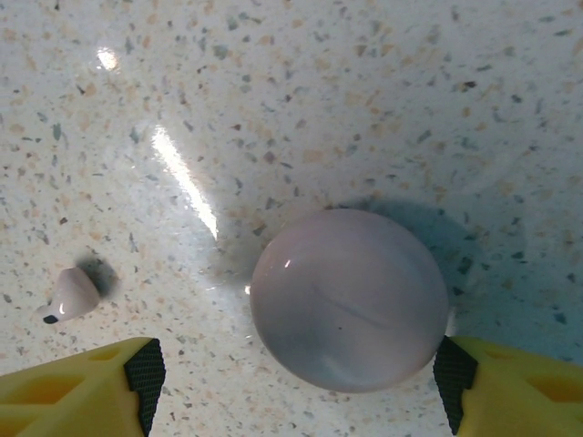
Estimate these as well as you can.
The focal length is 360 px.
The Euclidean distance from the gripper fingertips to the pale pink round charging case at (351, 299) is 2.3 cm.
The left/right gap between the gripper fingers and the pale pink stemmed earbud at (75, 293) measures 7.1 cm left.
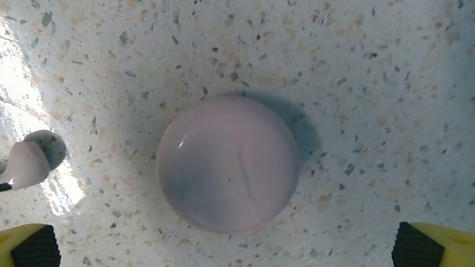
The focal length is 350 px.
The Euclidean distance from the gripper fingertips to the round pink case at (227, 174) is 2.9 cm.
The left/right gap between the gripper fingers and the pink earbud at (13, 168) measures 7.2 cm left.
